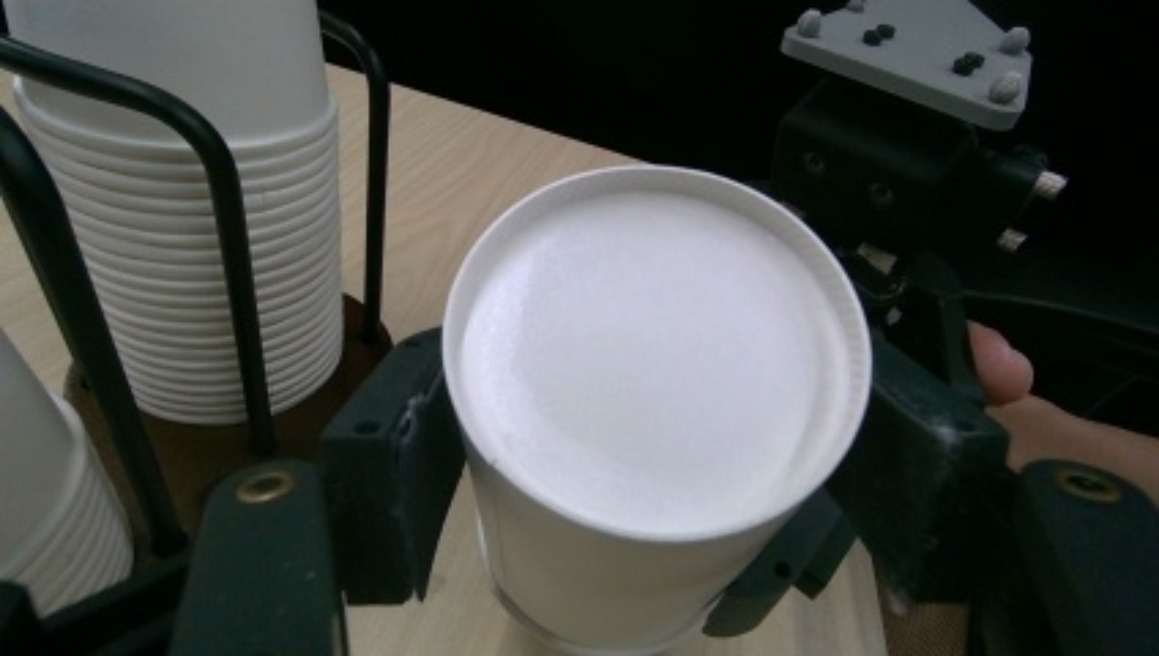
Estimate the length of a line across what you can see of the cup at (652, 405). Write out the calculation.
True size ≈ 5.0 cm
Edges: (465, 445), (869, 359)
Size in the image = √((869 - 465)² + (445 - 359)²) = 413 px
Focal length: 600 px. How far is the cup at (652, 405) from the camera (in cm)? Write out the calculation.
Distance = focal length × true size / size in the image = 600 × 5.0 / 413 = 7.3 cm
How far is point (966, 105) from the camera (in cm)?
12.9
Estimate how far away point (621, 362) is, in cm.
7.7
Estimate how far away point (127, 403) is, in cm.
13.2
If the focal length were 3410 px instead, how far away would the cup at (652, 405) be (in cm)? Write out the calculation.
Distance = focal length × true size / size in the image = 3410 × 5.0 / 413 = 41.3 cm
